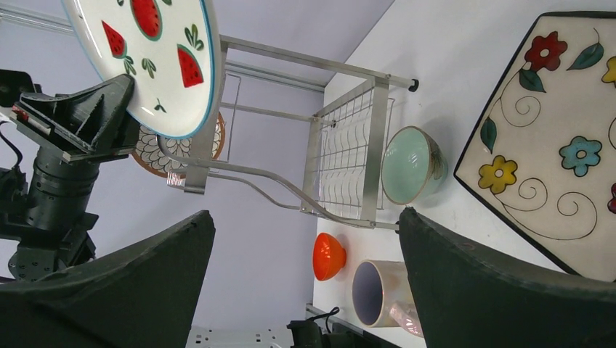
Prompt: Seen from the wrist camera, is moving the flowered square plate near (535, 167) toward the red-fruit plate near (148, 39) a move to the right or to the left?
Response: left

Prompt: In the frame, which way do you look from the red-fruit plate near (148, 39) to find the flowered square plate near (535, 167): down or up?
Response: down

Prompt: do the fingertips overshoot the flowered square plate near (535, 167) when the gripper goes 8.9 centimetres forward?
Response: no

